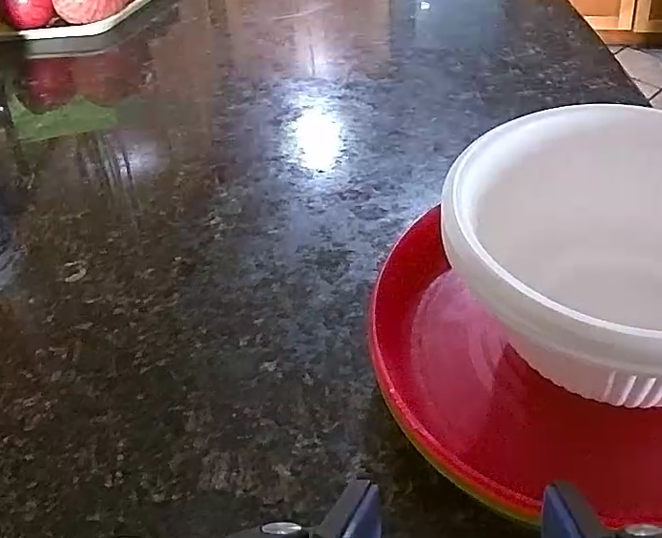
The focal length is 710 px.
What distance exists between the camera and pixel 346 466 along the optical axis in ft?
0.834

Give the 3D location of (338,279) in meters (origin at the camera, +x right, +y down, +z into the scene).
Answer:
(0.003, 0.005, 0.332)

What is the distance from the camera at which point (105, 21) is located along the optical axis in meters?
0.620

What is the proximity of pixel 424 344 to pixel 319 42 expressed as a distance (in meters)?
0.347

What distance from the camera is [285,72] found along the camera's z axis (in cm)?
51.0

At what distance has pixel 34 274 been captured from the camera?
364 mm

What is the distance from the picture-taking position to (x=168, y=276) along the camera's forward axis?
13.72 inches

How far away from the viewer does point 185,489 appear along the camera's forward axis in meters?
0.254

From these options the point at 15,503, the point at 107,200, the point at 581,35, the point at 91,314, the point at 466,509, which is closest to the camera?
the point at 466,509

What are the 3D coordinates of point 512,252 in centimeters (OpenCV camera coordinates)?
(6.6, -0.7, 25.5)

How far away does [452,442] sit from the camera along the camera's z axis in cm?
24.2

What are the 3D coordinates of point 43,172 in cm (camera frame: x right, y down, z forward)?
(-19.4, -6.6, 44.6)

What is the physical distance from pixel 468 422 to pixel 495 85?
290 millimetres

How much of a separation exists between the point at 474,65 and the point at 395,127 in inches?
4.09

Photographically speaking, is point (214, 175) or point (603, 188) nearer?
point (603, 188)

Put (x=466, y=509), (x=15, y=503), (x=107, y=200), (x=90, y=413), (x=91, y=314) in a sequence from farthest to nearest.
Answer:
(x=107, y=200), (x=91, y=314), (x=90, y=413), (x=15, y=503), (x=466, y=509)

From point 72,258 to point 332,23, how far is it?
1.041 feet

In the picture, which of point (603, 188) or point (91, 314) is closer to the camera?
point (603, 188)

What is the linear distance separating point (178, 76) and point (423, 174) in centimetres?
23.8

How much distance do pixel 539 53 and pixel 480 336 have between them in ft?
1.014

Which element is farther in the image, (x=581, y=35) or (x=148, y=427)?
(x=581, y=35)

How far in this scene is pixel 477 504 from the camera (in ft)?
0.768

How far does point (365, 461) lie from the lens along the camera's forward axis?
0.836 feet
